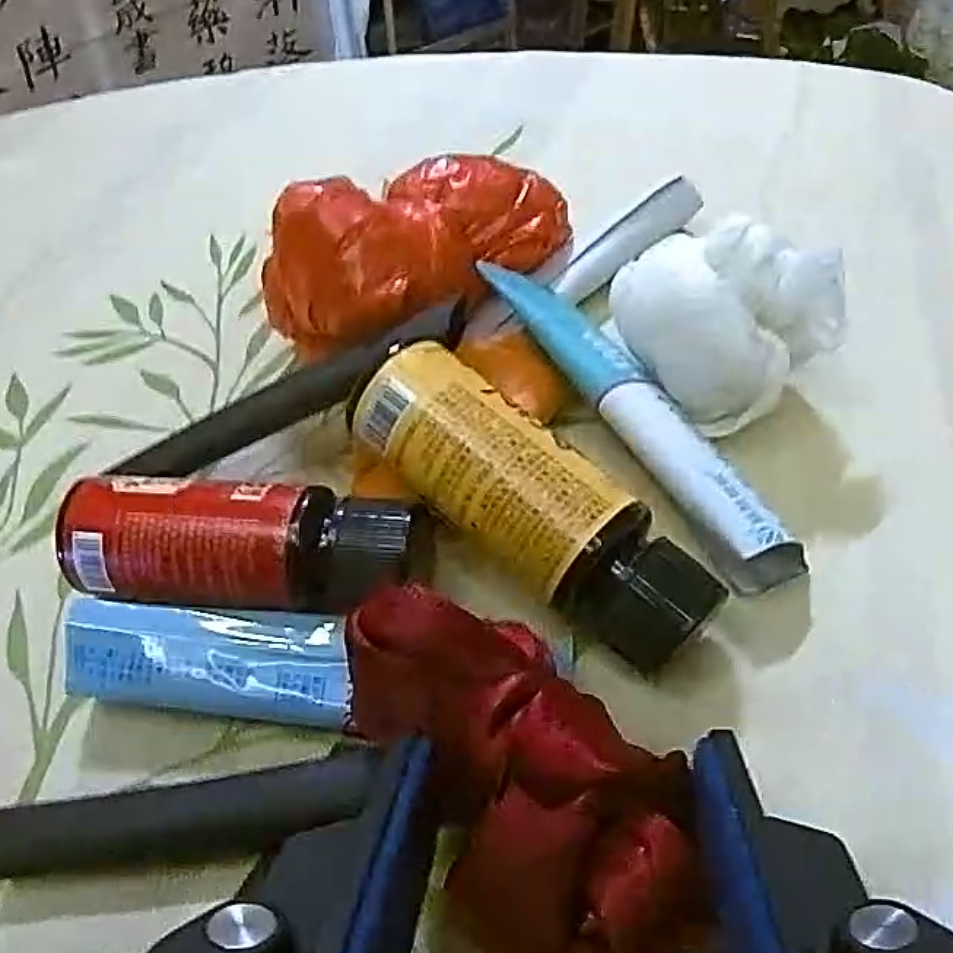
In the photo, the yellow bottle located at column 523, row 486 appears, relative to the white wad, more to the left.
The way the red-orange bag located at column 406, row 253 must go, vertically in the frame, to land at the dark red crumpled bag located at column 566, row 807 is down.
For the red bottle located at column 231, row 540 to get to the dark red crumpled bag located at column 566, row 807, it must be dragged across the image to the right.
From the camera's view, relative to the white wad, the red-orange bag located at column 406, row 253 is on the left.
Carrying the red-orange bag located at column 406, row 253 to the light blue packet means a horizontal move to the left in the frame.
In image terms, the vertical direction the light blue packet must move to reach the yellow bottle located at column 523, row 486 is up.
